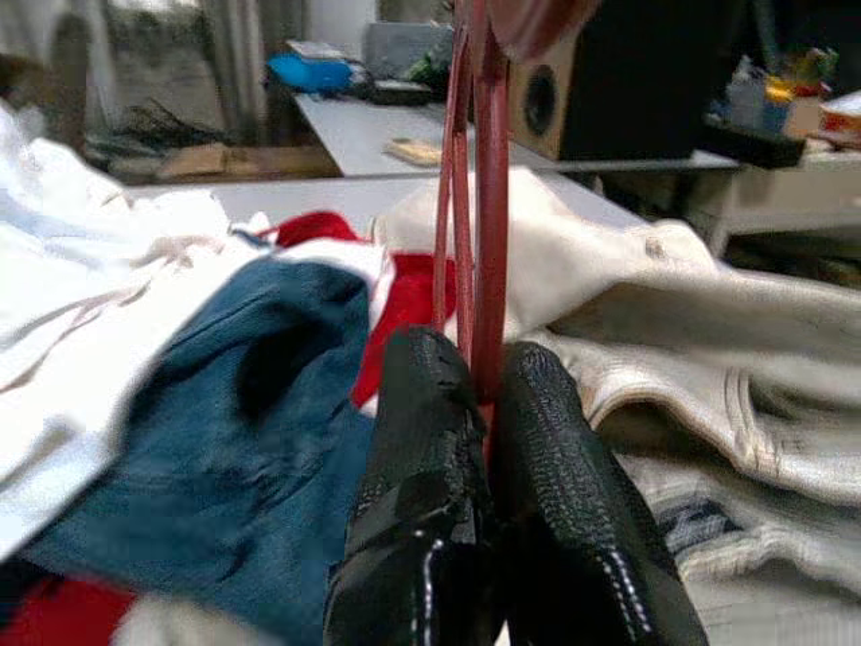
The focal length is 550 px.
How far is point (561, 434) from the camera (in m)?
0.07
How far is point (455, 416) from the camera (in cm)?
6.7
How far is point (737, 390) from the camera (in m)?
0.25
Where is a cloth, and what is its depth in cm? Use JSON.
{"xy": [219, 510], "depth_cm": 16.3}
